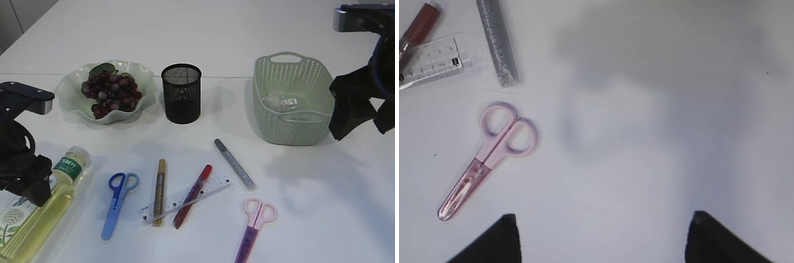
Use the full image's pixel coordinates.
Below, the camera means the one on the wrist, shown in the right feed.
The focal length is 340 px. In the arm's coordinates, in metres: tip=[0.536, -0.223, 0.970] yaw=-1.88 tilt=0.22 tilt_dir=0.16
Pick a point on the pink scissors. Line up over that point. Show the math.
Pink scissors: at (486, 157)
Where the gripper would land: (618, 133)
Error right in the image: about -0.116 m
Error up in the image: about -0.022 m
Image right, in the arm's axes = (cos(yaw), sin(yaw)) = (cos(-1.88), sin(-1.88)) = (-0.304, -0.953)
Image up, in the arm's axes = (-sin(yaw), cos(yaw)) = (0.953, -0.304)
Move = error right * image right + error up * image up = -0.116 * (-0.304, -0.953) + (-0.022) * (0.953, -0.304) = (0.014, 0.117) m
New position = tip + move = (0.536, -0.223) + (0.014, 0.117) = (0.550, -0.106) m
Length of the move = sqrt(0.014^2 + 0.117^2) = 0.118 m
Lined up already (within 0.02 m)? 0.118 >= 0.02, so no
